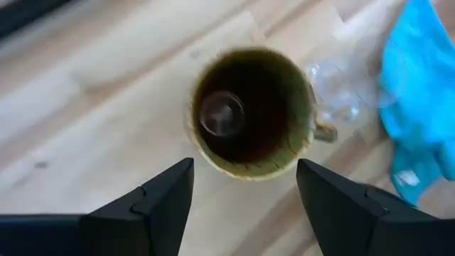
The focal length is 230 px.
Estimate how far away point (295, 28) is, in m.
0.316
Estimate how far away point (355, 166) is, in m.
0.348
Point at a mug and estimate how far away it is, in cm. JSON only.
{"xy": [254, 129], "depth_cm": 27.6}
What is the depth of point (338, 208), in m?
0.072
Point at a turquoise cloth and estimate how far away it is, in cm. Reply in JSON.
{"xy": [419, 117], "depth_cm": 33.7}
